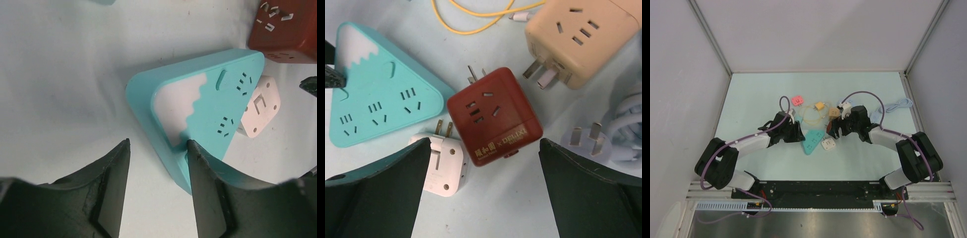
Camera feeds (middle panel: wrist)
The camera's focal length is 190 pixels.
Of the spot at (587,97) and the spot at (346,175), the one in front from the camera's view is the spot at (346,175).
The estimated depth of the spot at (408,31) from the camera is 22.5 centimeters.
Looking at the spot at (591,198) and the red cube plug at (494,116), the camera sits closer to the spot at (591,198).
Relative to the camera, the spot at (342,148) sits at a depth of 25.2 centimeters.
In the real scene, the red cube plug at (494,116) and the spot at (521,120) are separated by 1.9 centimeters, point to point.
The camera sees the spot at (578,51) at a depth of 12.0 centimeters.
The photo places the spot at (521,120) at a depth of 13.0 centimeters.
